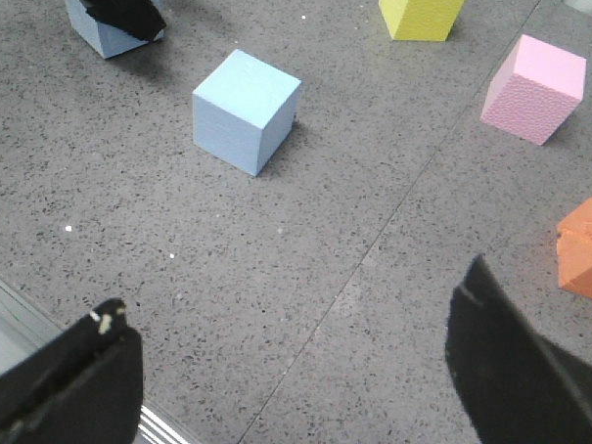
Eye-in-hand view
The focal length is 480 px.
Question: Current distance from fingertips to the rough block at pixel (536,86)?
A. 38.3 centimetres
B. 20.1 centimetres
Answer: A

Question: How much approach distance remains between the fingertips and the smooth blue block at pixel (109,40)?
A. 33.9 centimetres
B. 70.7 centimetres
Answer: A

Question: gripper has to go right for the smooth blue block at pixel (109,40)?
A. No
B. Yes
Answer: A

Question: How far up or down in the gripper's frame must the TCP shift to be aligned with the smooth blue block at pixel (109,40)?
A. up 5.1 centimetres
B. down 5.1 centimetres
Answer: A

